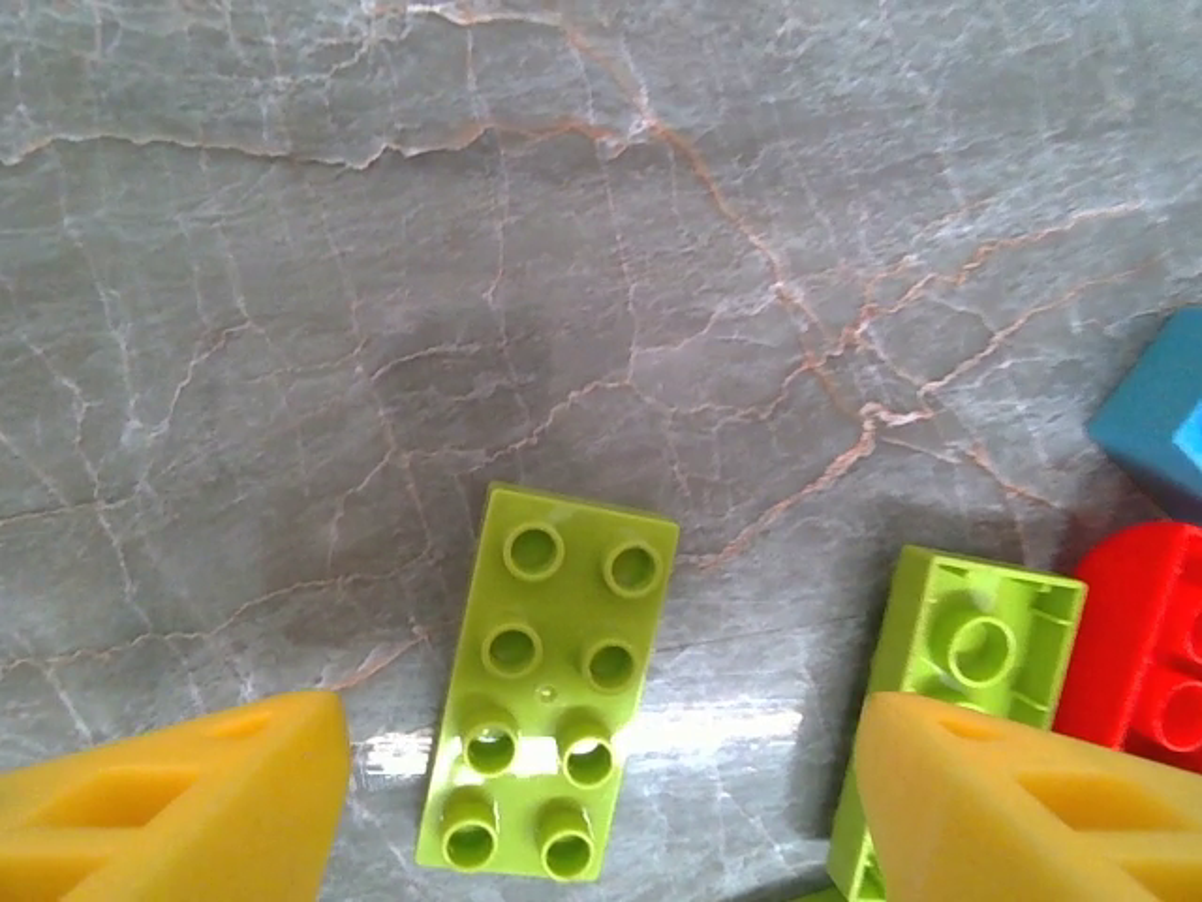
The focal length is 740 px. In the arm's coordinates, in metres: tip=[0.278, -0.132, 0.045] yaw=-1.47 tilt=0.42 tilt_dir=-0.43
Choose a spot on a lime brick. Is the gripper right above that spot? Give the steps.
Lime brick: at (545, 686)
Going straight down, the gripper lands at: (569, 658)
Error right in the picture ≈ -0.003 m
Error up in the picture ≈ -0.005 m
Picture right, in the arm's axes = (cos(yaw), sin(yaw)) = (cos(-1.47), sin(-1.47)) = (0.101, -0.995)
Picture up, in the arm's axes = (-sin(yaw), cos(yaw)) = (0.995, 0.101)
Move = error right × picture right + error up × picture up = -0.003 × (0.101, -0.995) + (-0.005) × (0.995, 0.101) = (-0.005, 0.002) m
Goal = tip + move = (0.278, -0.132) + (-0.005, 0.002) = (0.273, -0.130) m
Distance to move = √((-0.005)² + 0.002²) = 0.005 m
Lined up (within 0.02 m)? 0.005 < 0.02, so yes
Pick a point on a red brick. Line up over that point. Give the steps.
Red brick: at (1146, 639)
Going straight down, the gripper lands at: (569, 658)
Error right in the picture ≈ 0.096 m
Error up in the picture ≈ -0.001 m
Picture right, in the arm's axes = (cos(yaw), sin(yaw)) = (cos(-1.47), sin(-1.47)) = (0.101, -0.995)
Picture up, in the arm's axes = (-sin(yaw), cos(yaw)) = (0.995, 0.101)
Move = error right × picture right + error up × picture up = 0.096 × (0.101, -0.995) + (-0.001) × (0.995, 0.101) = (0.009, -0.096) m
Goal = tip + move = (0.278, -0.132) + (0.009, -0.096) = (0.287, -0.228) m
Distance to move = √(0.009² + (-0.096)²) = 0.096 m
Lined up before the move (within 0.02 m)? 0.096 ≥ 0.02, so no
